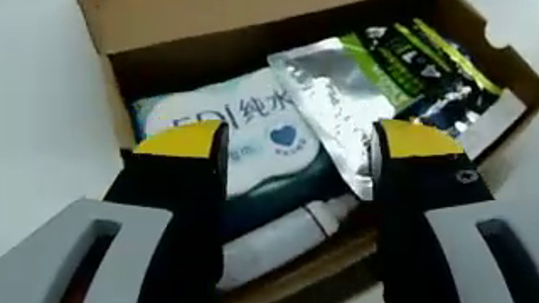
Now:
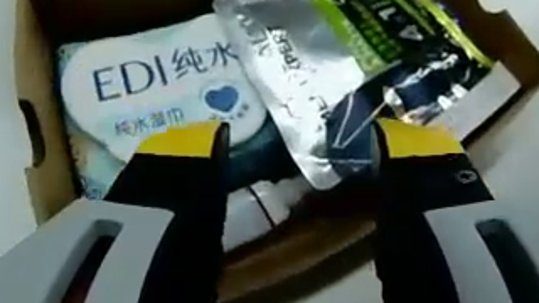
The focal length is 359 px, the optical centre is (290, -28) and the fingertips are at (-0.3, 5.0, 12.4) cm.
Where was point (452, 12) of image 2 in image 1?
[464, 50]
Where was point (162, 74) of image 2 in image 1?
[233, 120]
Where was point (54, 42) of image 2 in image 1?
[129, 98]
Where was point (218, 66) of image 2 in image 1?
[277, 110]
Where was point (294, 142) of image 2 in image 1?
[343, 166]
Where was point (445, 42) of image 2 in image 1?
[459, 77]
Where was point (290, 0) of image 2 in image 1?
[329, 52]
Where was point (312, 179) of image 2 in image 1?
[361, 194]
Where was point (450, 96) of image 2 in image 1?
[465, 121]
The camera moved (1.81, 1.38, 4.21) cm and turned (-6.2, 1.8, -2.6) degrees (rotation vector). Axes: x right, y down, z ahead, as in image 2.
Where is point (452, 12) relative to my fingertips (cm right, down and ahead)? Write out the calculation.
In image 1: (464, 50)
Lens distortion: too large to triangulate
Estimated depth ≈ 25.7 cm
Right of the camera ≈ 12.5 cm
Down from the camera ≈ 3.1 cm
Offset = (right, down, depth) - fingertips = (12.5, 3.1, 25.7) - (-0.3, 5.0, 12.4) = (12.8, -1.9, 13.3) cm
Between the fingers? no
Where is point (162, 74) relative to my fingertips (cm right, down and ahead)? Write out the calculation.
In image 1: (233, 120)
Lens distortion: too large to triangulate
Estimated depth ≈ 15.9 cm
Right of the camera ≈ -6.2 cm
Down from the camera ≈ 4.9 cm
Offset = (right, down, depth) - fingertips = (-6.2, 4.9, 15.9) - (-0.3, 5.0, 12.4) = (-5.9, -0.1, 3.5) cm
Between the fingers? no
